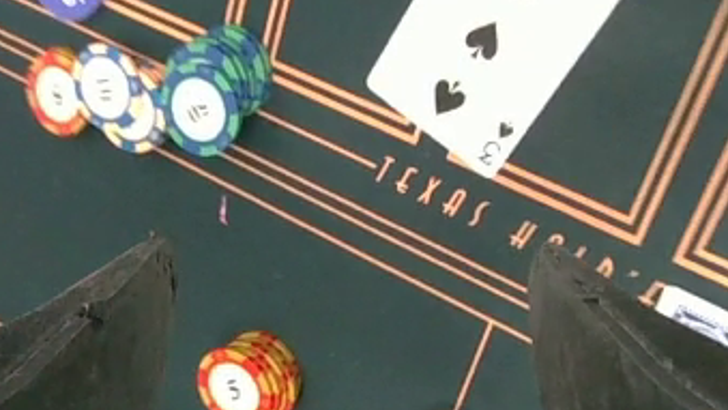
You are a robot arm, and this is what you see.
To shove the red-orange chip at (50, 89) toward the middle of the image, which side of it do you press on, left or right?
left

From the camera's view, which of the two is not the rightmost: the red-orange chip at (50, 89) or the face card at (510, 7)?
the red-orange chip

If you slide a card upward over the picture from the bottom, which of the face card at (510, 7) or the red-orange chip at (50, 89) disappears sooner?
the red-orange chip

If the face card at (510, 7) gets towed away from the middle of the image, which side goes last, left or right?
left

